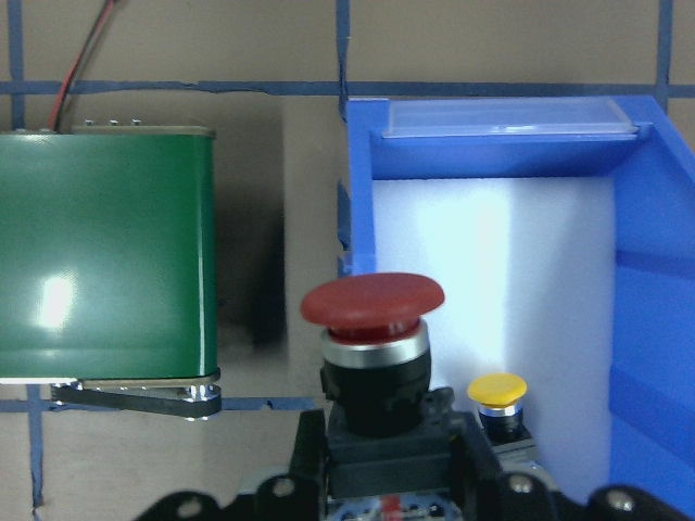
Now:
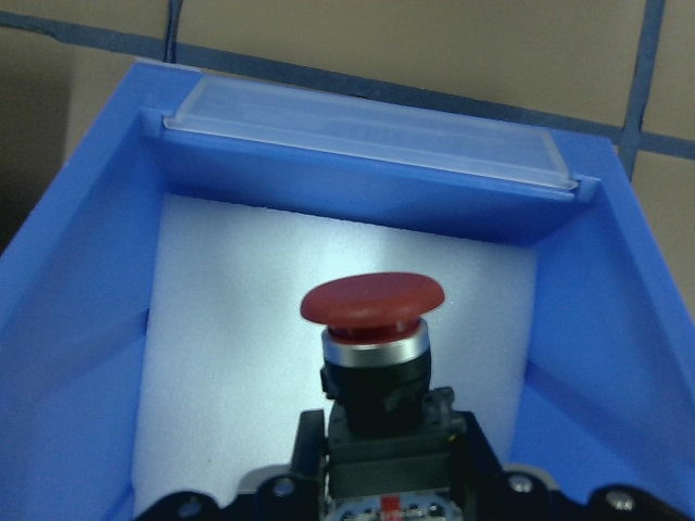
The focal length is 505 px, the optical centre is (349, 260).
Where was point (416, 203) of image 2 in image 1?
[533, 158]
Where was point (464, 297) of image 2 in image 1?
[568, 216]
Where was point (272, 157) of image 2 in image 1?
[446, 144]
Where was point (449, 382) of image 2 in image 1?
[566, 273]
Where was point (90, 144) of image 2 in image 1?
[354, 153]
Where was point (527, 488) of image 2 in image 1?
on the gripper
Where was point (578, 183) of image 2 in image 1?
[638, 128]
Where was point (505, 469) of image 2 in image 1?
on the gripper
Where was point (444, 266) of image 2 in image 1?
[552, 197]
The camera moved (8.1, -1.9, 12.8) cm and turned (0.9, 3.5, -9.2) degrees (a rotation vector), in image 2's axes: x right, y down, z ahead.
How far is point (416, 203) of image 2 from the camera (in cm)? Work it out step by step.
Same point in image 1: (533, 158)
Lens distortion: small
Corrected for the turn = (533, 158) rotated by (-0.9, -3.5, 9.2) degrees = (511, 196)
Disparity in x = 511 - 416 = 95 px
Pixels from centre = 511 - 349 = 162 px
Depth = (focal length * move right - pixels from centre * move ahead) / disparity = (505 * 8.1 - 162 * 12.8) / 95 = (4090.5 - 2073.6) / 95 = 2016.9 / 95 = 21.2 cm
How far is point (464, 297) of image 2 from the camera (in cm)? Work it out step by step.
Same point in image 1: (568, 216)
Lens distortion: small
Corrected for the turn = (568, 216) rotated by (-0.9, -3.5, 9.2) degrees = (536, 257)
Disparity in x = 536 - 464 = 72 px
Pixels from centre = 536 - 349 = 187 px
Depth = (focal length * move right - pixels from centre * move ahead) / disparity = (505 * 8.1 - 187 * 12.8) / 72 = (4090.5 - 2393.6) / 72 = 1696.9 / 72 = 23.6 cm
